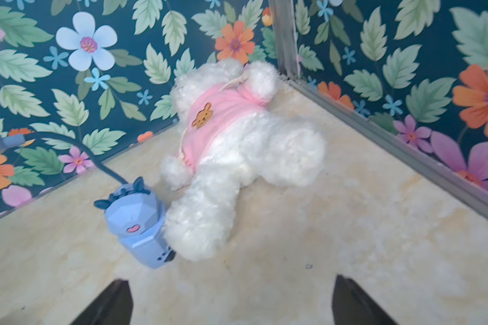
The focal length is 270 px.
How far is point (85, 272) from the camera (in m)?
0.34
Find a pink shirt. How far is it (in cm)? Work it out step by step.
Location: (218, 107)
Endpoints: (181, 148), (248, 89)
Size in the image = √((248 - 181)² + (148 - 89)²) = 89 px
True size ≈ 11.8 cm
Depth = focal length · true size / size in the image = 270 · 11.8 / 89 = 35.8 cm
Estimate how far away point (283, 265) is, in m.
0.28
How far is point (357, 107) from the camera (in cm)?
46.4
